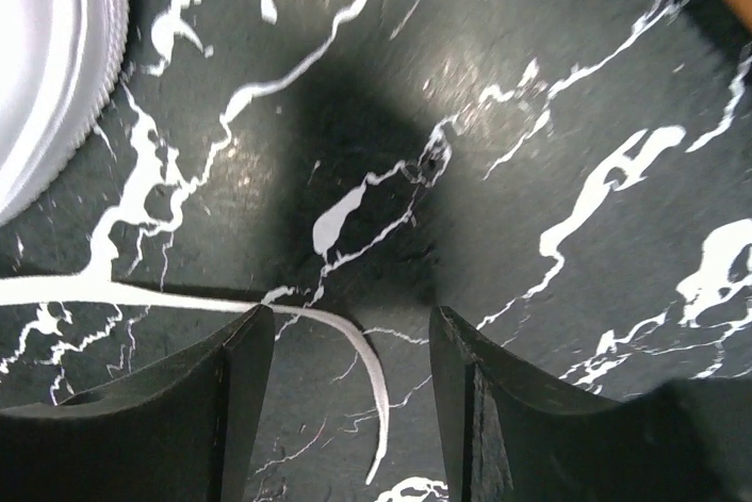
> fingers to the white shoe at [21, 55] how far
Approximately 104 mm.
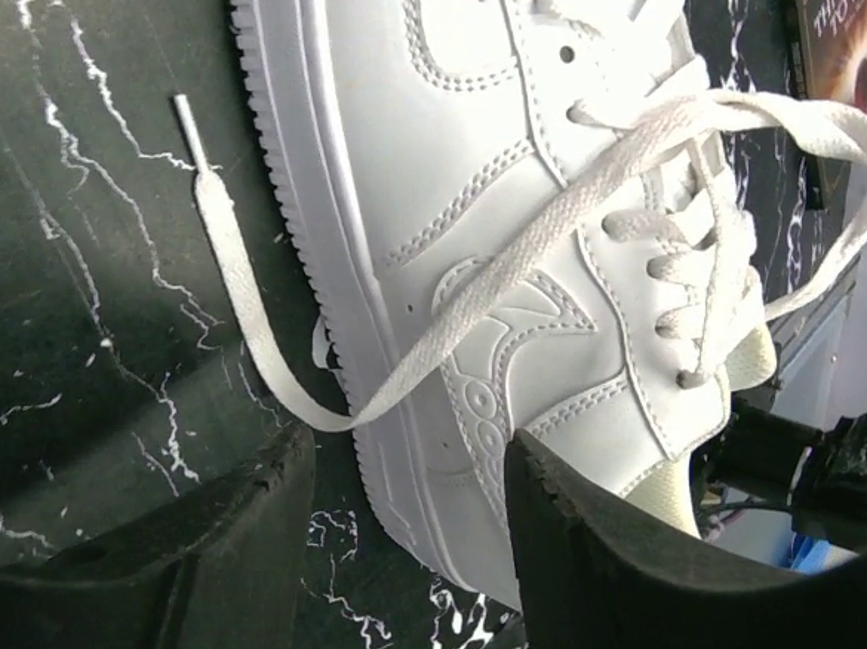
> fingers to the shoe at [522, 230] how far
Approximately 55 mm.
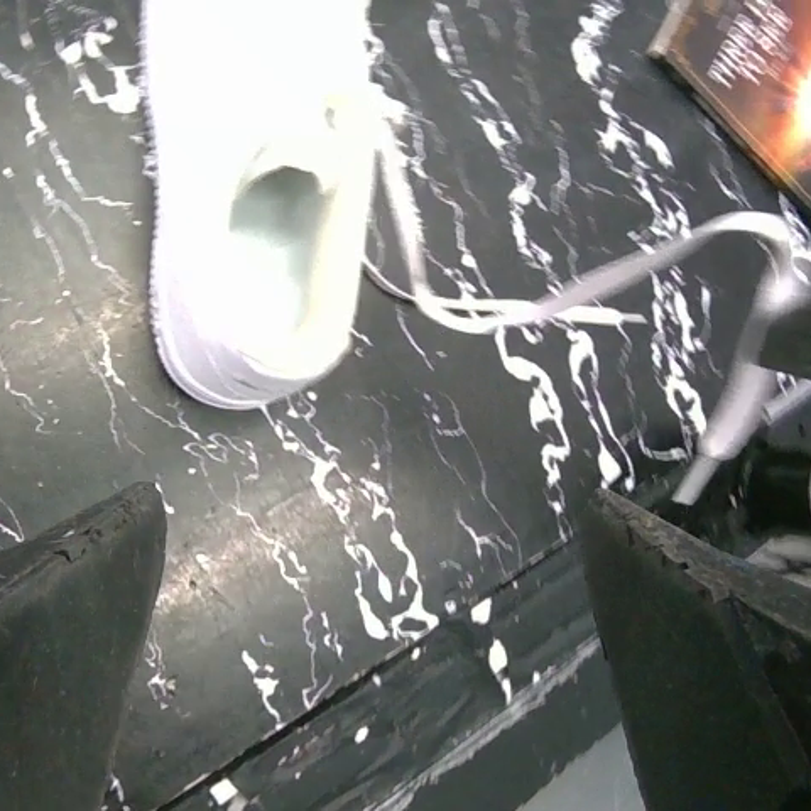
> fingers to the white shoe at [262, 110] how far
Approximately 216 mm.
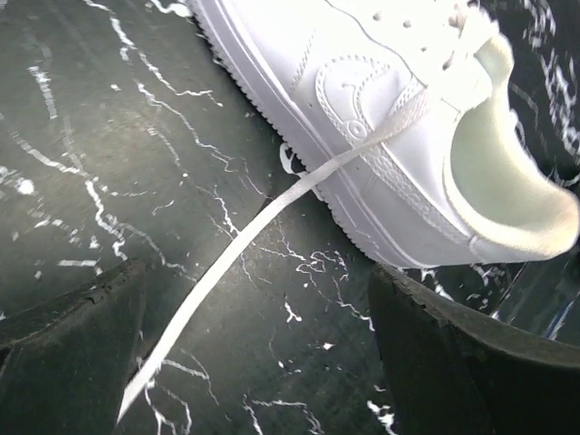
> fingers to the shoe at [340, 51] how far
Approximately 121 mm.
